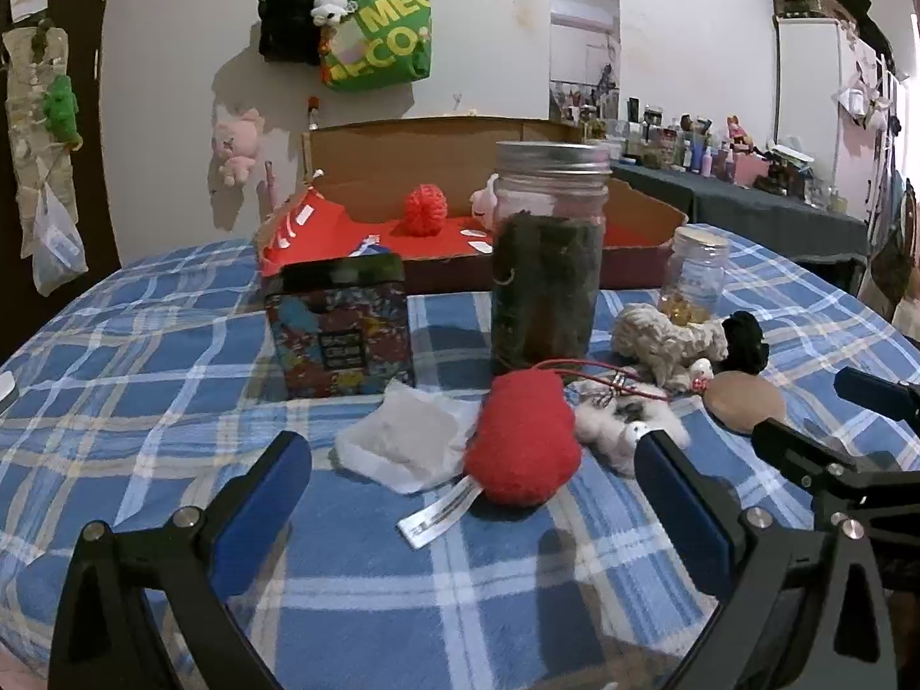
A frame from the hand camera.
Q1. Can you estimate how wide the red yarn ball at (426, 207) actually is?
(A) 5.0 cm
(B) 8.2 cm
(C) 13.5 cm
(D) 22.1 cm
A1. A

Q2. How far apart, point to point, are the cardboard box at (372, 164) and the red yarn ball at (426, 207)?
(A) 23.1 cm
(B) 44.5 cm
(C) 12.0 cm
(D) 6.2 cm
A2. C

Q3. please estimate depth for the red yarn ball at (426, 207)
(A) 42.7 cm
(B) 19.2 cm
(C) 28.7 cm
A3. A

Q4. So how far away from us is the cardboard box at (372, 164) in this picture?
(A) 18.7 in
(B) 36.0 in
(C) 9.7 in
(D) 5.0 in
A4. A

